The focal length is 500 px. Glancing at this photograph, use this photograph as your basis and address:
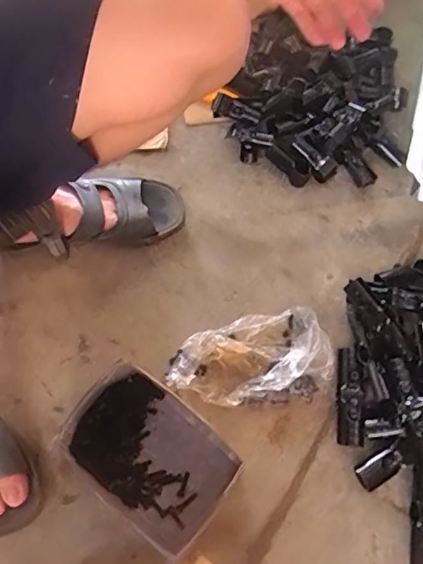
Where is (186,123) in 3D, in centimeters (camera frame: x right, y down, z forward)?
(-4.5, -27.7, 86.3)

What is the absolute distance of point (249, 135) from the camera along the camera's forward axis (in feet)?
2.76

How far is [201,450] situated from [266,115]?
548 mm

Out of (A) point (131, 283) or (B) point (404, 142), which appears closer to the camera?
(A) point (131, 283)

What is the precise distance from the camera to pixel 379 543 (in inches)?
25.82

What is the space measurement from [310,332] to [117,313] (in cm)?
27.7

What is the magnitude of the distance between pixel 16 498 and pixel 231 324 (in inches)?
13.81

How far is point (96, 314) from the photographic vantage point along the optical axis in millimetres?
733

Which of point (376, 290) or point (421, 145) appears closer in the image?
point (421, 145)

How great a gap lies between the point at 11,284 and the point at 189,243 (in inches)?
10.90

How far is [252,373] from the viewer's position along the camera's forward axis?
0.70 metres

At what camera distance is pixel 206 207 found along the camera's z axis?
0.80 m

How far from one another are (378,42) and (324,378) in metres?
0.62

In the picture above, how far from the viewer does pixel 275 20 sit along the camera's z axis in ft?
2.91

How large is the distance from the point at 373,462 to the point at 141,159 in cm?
57.1

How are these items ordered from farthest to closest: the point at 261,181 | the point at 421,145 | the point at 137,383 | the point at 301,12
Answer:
the point at 261,181 > the point at 137,383 > the point at 421,145 > the point at 301,12

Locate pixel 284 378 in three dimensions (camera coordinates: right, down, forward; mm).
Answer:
(97, 128, 679)

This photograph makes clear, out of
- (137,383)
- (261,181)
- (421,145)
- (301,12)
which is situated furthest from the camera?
(261,181)

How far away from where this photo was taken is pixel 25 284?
0.75 metres

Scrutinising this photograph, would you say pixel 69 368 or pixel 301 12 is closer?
pixel 301 12

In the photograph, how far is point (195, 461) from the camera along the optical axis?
0.66 metres

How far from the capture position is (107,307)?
738mm

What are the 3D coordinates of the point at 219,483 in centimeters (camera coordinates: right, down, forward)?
(0.9, 25.7, 65.2)
